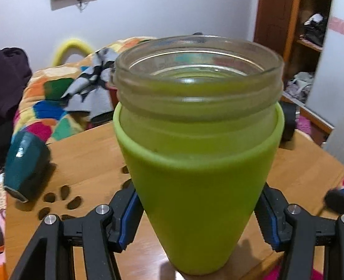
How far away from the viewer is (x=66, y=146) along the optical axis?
311mm

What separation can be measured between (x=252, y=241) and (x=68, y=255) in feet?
0.570

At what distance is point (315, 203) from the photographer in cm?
18.7

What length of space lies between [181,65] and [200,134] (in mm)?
39

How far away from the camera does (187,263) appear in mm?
114

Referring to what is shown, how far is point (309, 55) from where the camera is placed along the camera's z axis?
4.226 ft

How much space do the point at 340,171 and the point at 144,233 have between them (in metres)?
0.301

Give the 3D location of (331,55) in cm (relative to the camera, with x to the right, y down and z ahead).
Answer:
(109.5, -57.8, 88.0)

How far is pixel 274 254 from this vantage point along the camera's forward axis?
151 mm

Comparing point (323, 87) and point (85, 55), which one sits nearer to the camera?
point (323, 87)

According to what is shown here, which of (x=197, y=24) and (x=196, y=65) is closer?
(x=196, y=65)

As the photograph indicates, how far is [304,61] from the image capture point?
4.398 ft

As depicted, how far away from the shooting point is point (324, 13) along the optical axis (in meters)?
0.933

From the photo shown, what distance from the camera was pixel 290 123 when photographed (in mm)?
242

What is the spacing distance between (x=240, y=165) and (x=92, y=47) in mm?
1831

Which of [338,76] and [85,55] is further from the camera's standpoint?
[85,55]

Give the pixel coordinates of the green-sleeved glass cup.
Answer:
[199, 159]

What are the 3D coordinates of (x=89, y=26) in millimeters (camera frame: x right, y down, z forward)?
(-769, -955, 1353)
